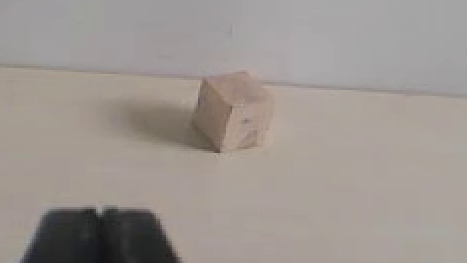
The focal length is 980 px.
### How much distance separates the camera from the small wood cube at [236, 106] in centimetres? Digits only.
67.0

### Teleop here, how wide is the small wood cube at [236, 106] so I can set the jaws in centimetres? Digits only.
5.5

